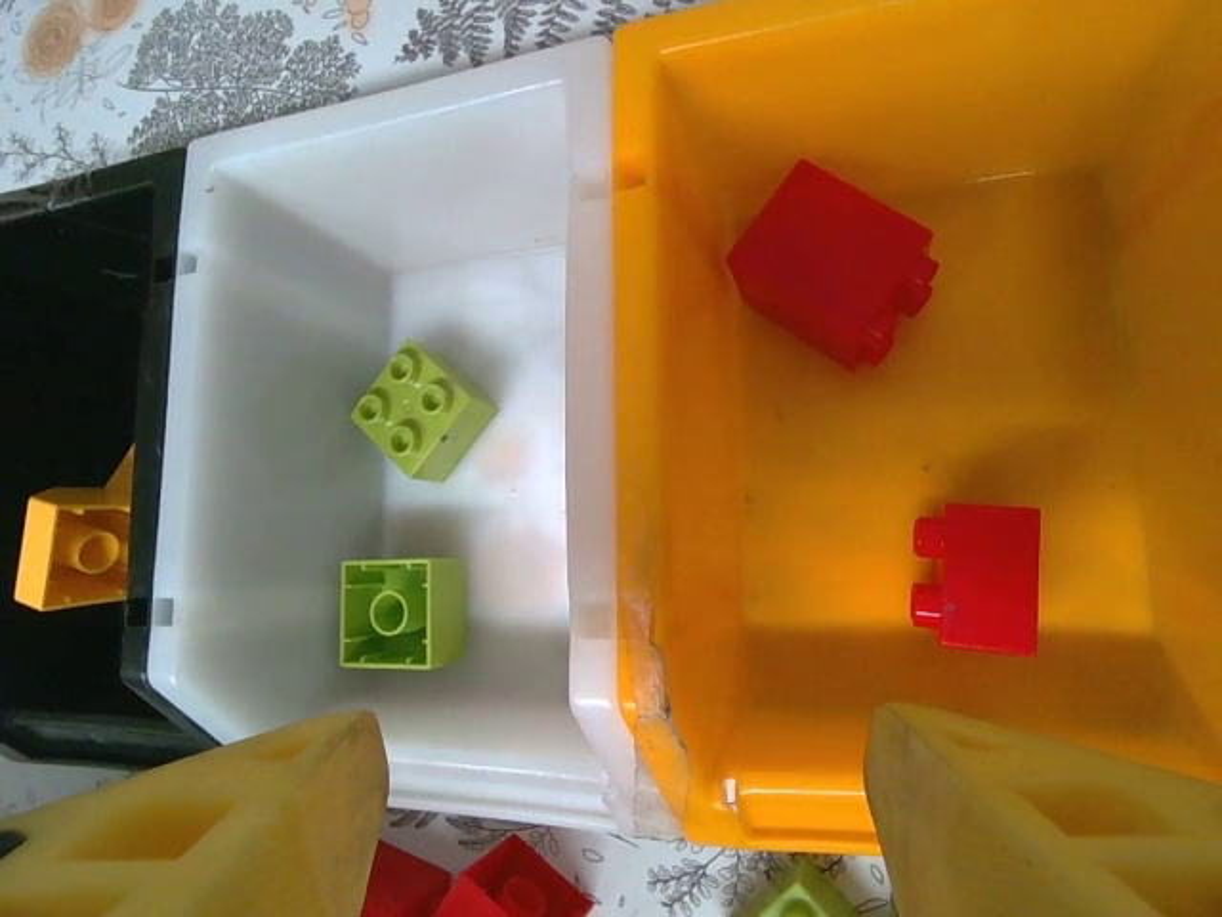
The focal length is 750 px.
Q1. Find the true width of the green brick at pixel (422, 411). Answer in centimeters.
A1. 3.6 cm

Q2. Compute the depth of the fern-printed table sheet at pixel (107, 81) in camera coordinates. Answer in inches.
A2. 13.2 in

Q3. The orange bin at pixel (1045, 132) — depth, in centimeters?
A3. 17.8 cm

